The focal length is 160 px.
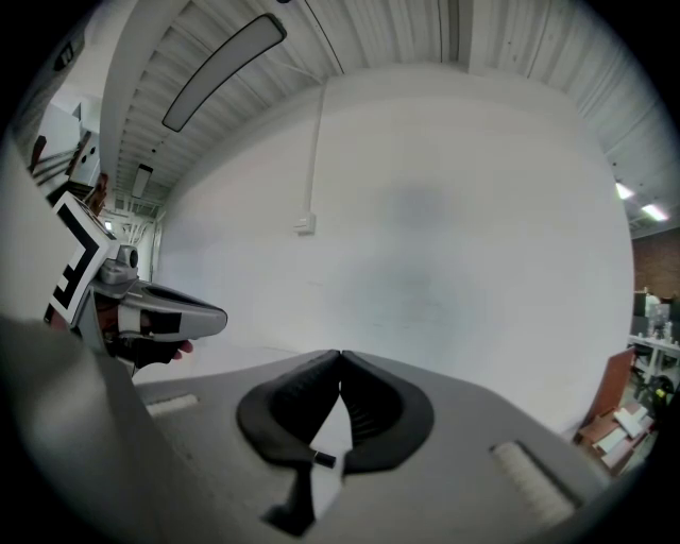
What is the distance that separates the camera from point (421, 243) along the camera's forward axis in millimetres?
513

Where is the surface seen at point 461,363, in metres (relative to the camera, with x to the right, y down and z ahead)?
(0.420, 0.315, 0.429)

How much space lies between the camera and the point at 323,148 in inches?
27.17

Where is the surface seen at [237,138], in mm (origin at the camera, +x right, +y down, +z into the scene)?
(-929, -1221, 1062)

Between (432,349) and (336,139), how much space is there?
1.002 metres

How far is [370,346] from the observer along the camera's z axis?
55.4 centimetres

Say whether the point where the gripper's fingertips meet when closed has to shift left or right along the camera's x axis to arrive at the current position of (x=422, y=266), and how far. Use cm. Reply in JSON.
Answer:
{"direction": "right", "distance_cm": 28.8}

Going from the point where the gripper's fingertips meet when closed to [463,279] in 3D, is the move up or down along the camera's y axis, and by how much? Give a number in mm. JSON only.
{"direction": "up", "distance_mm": 28}

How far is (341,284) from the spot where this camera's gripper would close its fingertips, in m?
0.504

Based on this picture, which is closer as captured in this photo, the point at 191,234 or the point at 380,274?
the point at 380,274

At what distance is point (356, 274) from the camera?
591mm

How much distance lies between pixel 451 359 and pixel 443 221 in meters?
0.478

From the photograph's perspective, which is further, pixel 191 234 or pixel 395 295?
pixel 191 234

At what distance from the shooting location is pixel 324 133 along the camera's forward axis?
697 mm

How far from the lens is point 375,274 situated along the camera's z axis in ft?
1.857

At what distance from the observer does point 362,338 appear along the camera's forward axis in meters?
0.567

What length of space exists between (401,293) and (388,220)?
0.268 meters

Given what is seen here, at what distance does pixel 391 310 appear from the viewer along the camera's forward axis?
53.7cm

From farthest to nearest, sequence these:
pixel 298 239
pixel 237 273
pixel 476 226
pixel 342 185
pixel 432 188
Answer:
pixel 237 273, pixel 298 239, pixel 342 185, pixel 432 188, pixel 476 226

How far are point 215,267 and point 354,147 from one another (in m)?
1.137

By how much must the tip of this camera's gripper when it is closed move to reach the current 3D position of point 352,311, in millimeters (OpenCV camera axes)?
(55, 95, 482)

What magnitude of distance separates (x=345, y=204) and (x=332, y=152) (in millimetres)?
311

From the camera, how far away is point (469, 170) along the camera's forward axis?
44.9 cm

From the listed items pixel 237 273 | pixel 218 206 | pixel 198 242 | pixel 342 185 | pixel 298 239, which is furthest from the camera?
pixel 198 242

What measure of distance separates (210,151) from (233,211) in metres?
1.326

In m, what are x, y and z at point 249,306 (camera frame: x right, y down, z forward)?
(-0.492, 0.186, 0.798)

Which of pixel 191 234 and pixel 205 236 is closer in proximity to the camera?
pixel 205 236
